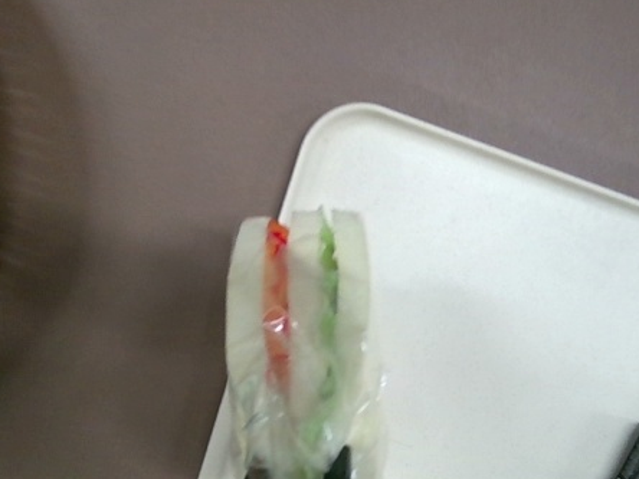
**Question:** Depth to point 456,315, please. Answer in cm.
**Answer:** Around 31.9 cm

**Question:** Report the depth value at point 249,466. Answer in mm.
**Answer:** Around 134 mm

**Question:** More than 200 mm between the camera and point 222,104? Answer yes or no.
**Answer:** Yes

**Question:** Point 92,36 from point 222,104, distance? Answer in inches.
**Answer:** Around 3.0 in

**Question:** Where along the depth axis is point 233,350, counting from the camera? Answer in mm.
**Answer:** Around 150 mm

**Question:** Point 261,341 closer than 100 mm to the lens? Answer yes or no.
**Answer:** No

